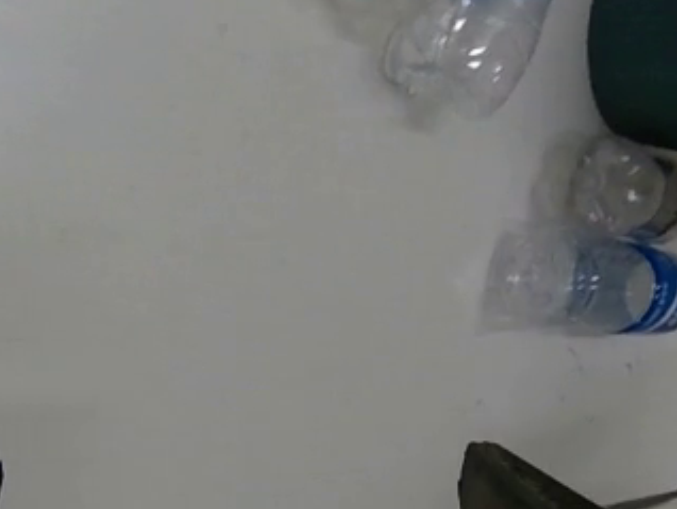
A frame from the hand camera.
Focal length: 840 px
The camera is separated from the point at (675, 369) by 30 inches.
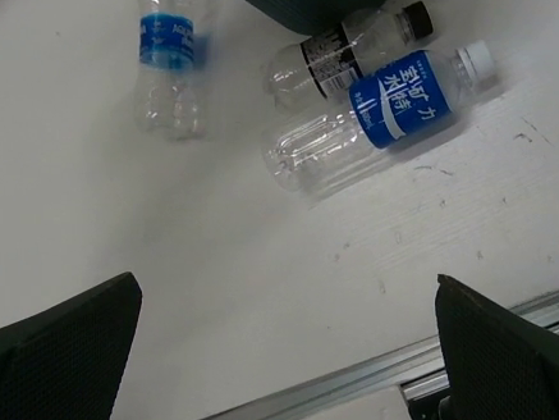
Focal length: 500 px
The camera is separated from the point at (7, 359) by 3 inches.
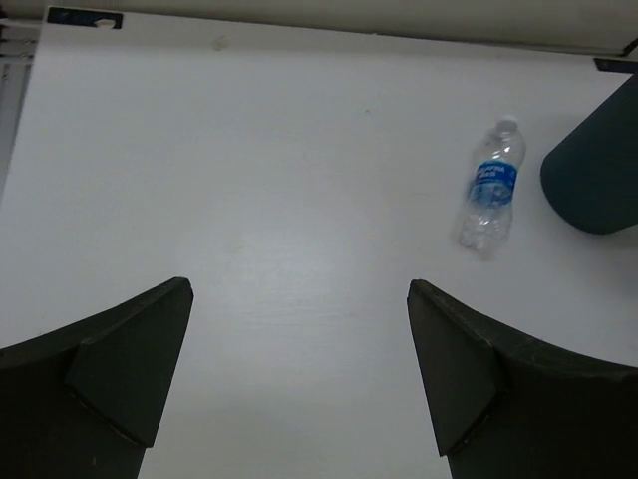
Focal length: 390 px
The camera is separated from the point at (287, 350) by 19 inches.
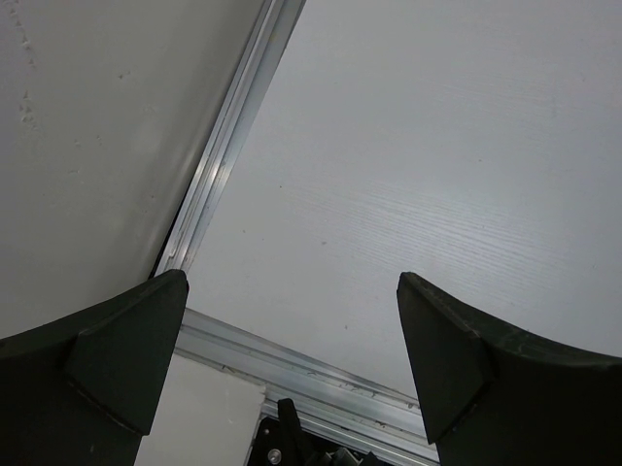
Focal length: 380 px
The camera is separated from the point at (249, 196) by 20 inches.
